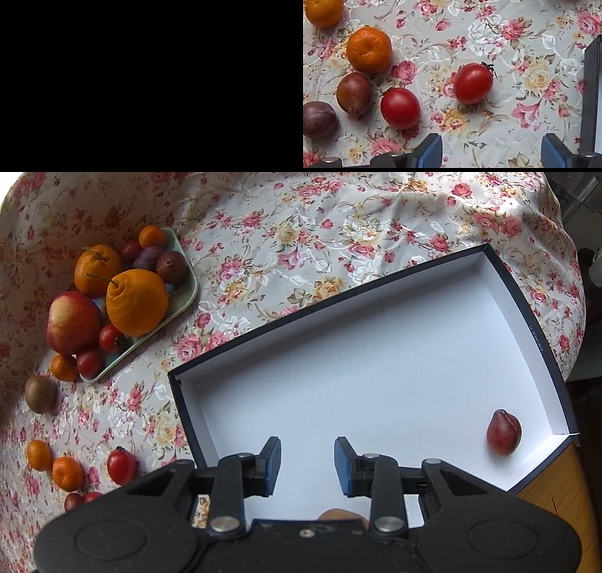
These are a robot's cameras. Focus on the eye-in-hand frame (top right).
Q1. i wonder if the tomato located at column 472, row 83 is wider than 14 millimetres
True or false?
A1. True

